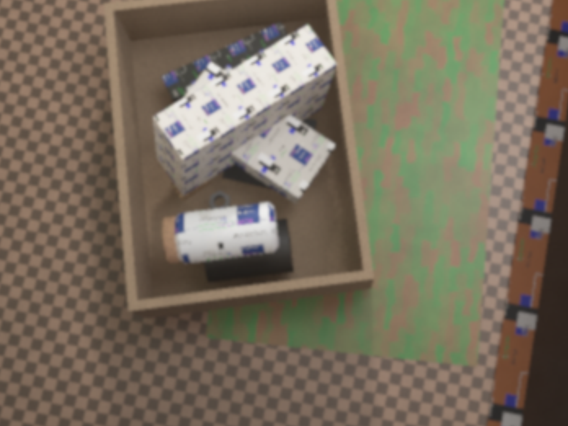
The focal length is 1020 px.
The surface at column 133, row 289 is how far from the camera? Answer: approx. 126 centimetres
How far from the camera would you say the jar @ column 221, row 234 is? Answer: approx. 125 centimetres
At what distance from the camera does the box @ column 242, row 108 appear? Answer: approx. 123 centimetres
Need depth of the surface at column 209, row 38 from the camera. Answer: approx. 144 centimetres
i need the depth for the surface at column 227, row 229 Answer: approx. 125 centimetres
The surface at column 372, row 397 from the jar @ column 221, row 234, distance? Answer: approx. 30 centimetres
What's the distance from my viewpoint to the surface at column 323, row 106? Answer: approx. 141 centimetres
